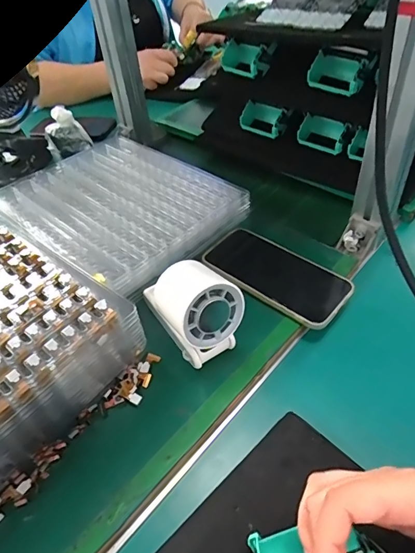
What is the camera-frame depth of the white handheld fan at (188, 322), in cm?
36.5
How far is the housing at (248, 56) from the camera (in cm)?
58.2
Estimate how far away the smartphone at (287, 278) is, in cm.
44.5
